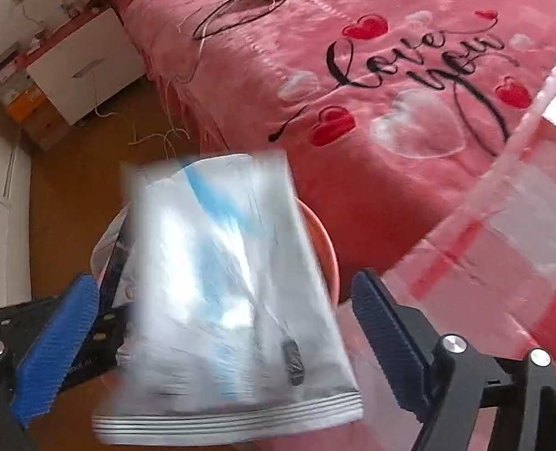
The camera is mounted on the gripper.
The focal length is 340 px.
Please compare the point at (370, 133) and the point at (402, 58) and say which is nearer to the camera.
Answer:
The point at (370, 133)
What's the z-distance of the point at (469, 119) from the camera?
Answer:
30.8 centimetres
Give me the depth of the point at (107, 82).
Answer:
136.2 centimetres
